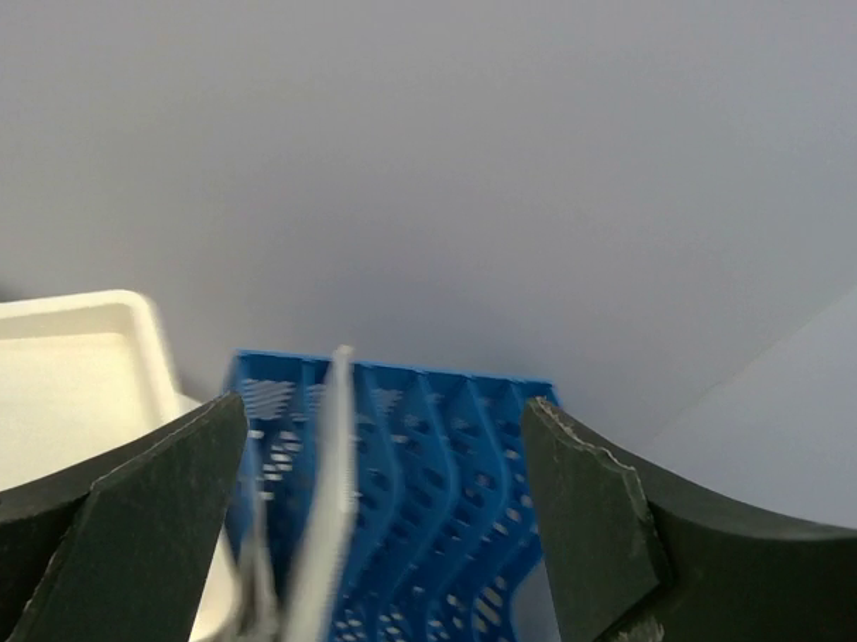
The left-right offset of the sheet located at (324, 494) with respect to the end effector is 5 cm left.
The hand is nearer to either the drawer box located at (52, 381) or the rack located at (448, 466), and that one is the rack.
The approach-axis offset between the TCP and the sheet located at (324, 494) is 7 cm.
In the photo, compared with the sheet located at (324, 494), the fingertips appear higher.
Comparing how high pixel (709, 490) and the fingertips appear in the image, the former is lower.
